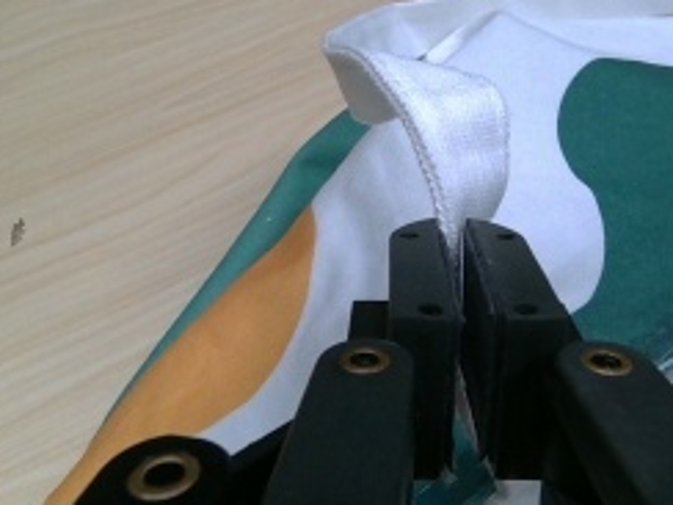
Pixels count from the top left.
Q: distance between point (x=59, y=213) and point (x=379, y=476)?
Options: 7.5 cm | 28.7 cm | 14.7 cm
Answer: 28.7 cm
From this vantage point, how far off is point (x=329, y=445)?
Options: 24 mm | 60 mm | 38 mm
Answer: 60 mm
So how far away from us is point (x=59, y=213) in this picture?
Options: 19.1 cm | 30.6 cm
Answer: 30.6 cm
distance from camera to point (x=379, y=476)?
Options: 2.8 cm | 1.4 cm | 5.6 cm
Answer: 5.6 cm
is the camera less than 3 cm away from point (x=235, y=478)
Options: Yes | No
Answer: No
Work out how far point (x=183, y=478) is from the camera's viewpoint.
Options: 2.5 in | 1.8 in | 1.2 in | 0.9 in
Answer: 2.5 in
